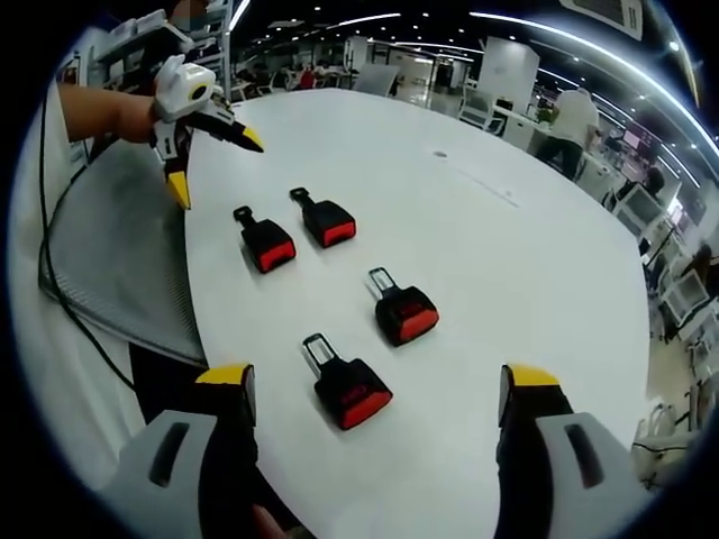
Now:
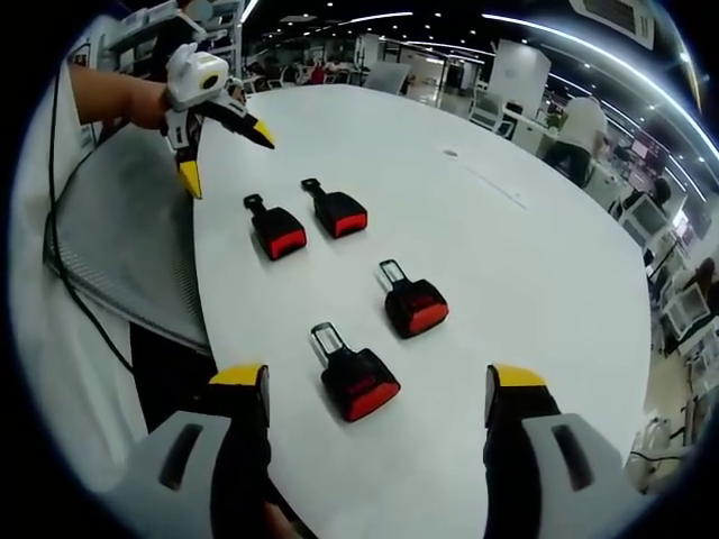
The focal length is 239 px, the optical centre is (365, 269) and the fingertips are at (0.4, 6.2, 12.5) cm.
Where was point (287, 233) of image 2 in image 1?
[276, 245]
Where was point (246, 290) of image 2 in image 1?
[238, 304]
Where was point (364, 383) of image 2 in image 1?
[356, 392]
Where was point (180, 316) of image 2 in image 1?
[176, 333]
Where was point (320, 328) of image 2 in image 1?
[312, 339]
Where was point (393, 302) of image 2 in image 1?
[383, 311]
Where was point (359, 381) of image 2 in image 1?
[351, 390]
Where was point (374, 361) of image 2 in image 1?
[366, 370]
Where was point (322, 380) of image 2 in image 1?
[316, 390]
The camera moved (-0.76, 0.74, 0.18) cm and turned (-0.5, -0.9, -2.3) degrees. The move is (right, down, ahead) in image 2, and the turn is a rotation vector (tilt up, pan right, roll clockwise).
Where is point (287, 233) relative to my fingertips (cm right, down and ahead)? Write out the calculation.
In image 1: (276, 245)
Lens distortion: small
Corrected for the turn = (276, 245) rotated by (0.5, 0.9, 2.3) degrees = (281, 240)
Parallax in y = 240 - 233 = 7 px, too small to triangulate
Depth ~ 26.3 cm
Right of the camera ~ -9.1 cm
Down from the camera ~ -4.3 cm
From the fingertips = (right, down, depth) - fingertips = (-9.1, -4.3, 26.3) - (0.4, 6.2, 12.5) = (-9.5, -10.5, 13.8) cm
Would the fingertips close on that exact spot? no
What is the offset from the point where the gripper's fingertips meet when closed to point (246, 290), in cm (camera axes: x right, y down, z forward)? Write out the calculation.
In image 1: (238, 304)
Lens distortion: too large to triangulate
Depth ~ 23.8 cm
Right of the camera ~ -13.1 cm
Down from the camera ~ 2.2 cm
From the fingertips = (right, down, depth) - fingertips = (-13.1, 2.2, 23.8) - (0.4, 6.2, 12.5) = (-13.5, -4.0, 11.3) cm
Would the fingertips close on that exact spot? no
